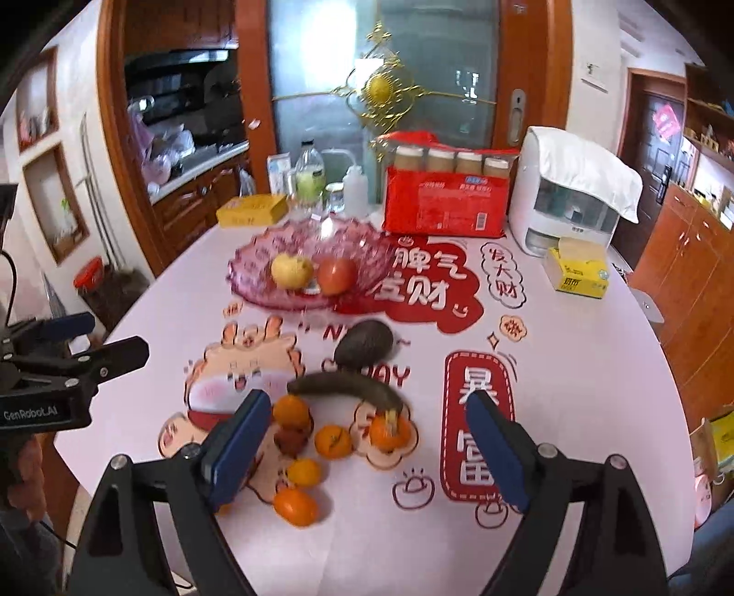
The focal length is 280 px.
- depth at the dark avocado @ (365, 344): 13.3 inches
- the dark avocado @ (365, 344) span across: 2.1 inches
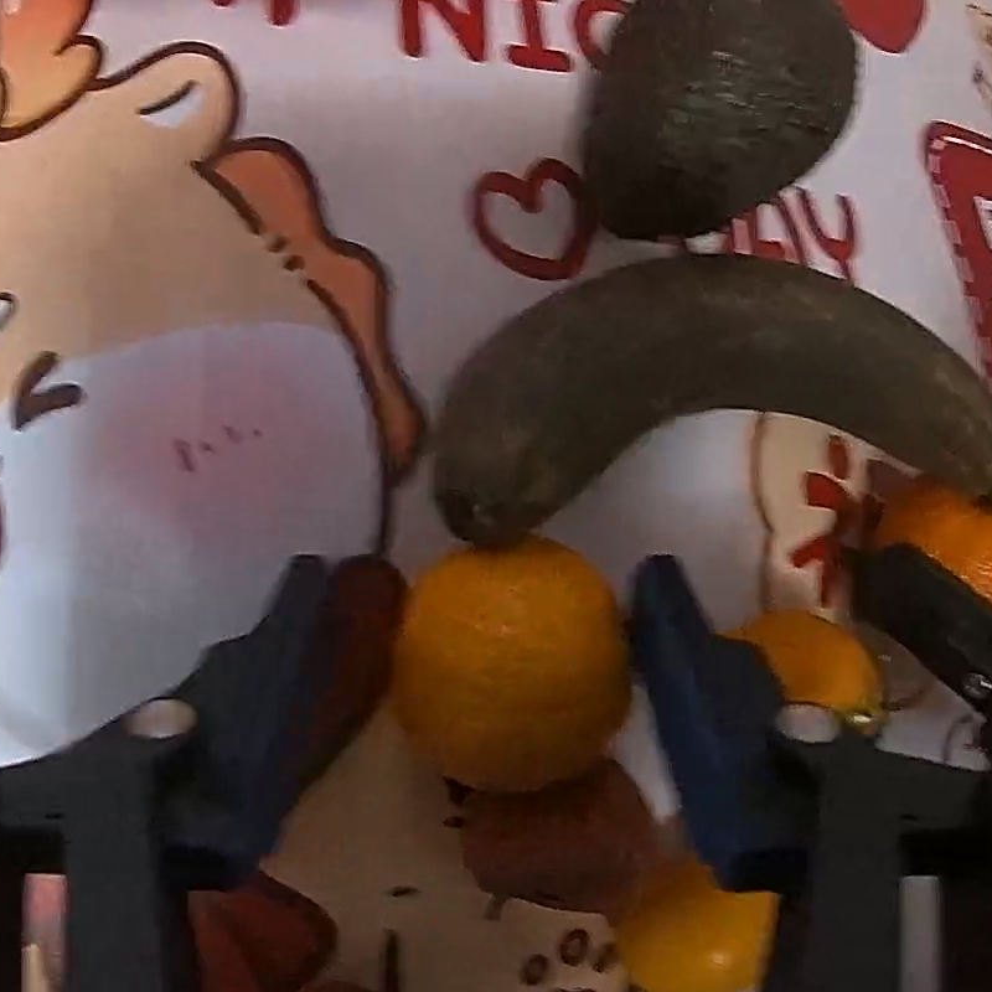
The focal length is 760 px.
- depth at the orange @ (509, 688): 3.9 inches
- the orange @ (509, 688) span across: 1.4 inches
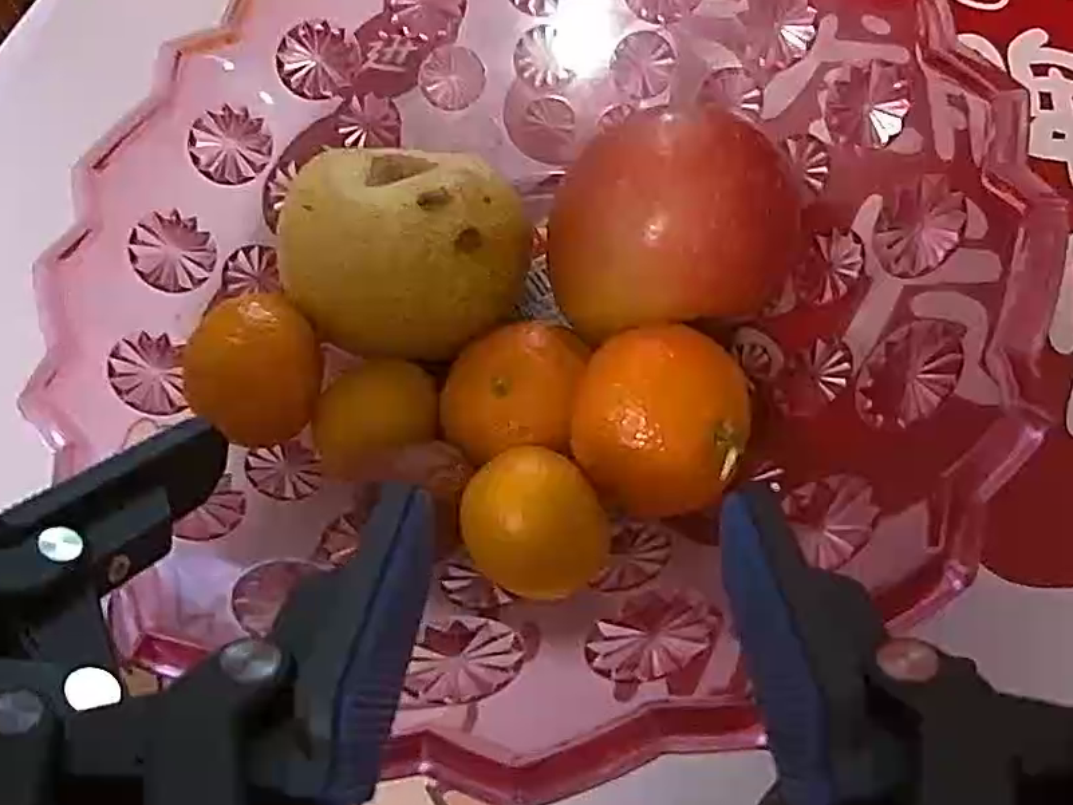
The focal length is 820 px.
- depth at the reddish fruit @ (679, 210): 7.5 inches
- the reddish fruit @ (679, 210) span across: 2.5 inches
